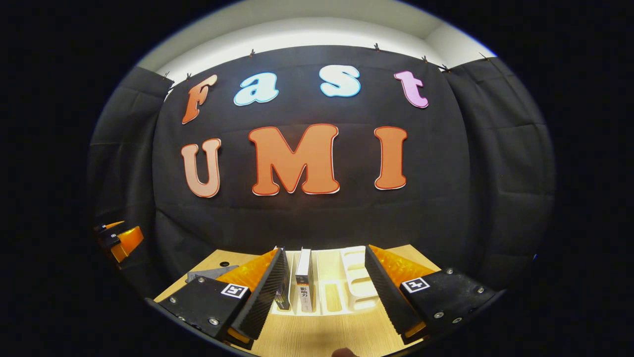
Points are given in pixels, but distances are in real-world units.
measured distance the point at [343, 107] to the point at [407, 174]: 424 mm.
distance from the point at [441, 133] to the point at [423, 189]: 349 mm.
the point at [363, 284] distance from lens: 343 mm.
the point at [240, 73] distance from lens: 533 mm.
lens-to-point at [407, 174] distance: 620 mm.
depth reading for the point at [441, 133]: 596 mm.
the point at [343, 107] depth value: 571 mm.
